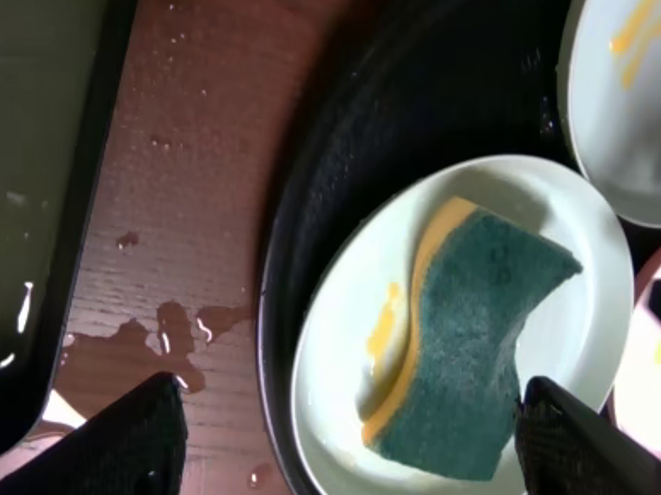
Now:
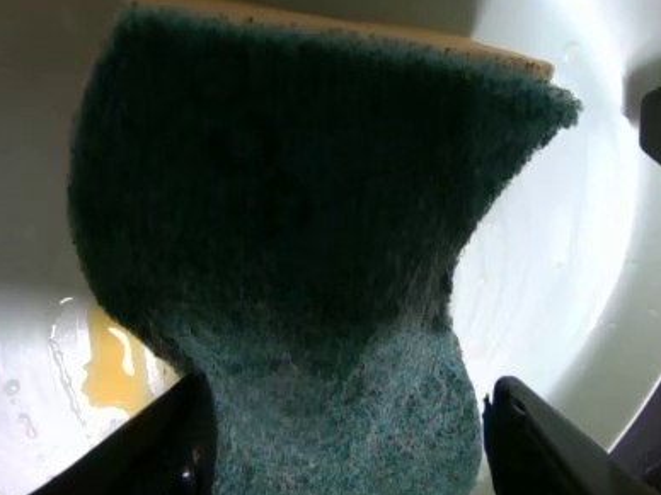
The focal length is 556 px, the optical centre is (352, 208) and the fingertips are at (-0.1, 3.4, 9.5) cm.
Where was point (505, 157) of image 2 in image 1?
[557, 279]
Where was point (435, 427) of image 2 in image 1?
[507, 392]
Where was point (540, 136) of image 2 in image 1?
[569, 275]
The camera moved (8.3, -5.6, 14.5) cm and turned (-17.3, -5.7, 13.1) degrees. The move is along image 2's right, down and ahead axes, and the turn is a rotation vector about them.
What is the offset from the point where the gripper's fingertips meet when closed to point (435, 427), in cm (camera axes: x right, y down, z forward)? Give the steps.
Same point in image 1: (507, 392)
Lens distortion: small
Without the rotation = (507, 392) rotated by (17.3, 5.7, -13.1) degrees = (579, 177)
Parallax in y = 177 - 427 = -250 px
Pixels from centre = 177 - 208 = -31 px
Depth = (focal length * move down - pixels from centre * move ahead) / parallax = (556 * (-5.6) - (-31) * 14.5) / (-250) = (-3113.6 - (-449.5)) / (-250) = -2664.1 / (-250) = 10.7 cm
Right of the camera = (x - centre x) * depth / focal length = (435 - 352) * 10.7 / 556 = 1.6 cm
Down from the camera = (y - centre y) * depth / focal length = (427 - 208) * 10.7 / 556 = 4.2 cm
From the fingertips = (right, down, depth) - fingertips = (1.6, 4.2, 10.7) - (-0.1, 3.4, 9.5) = (1.7, 0.8, 1.2) cm
Between the fingers? maybe
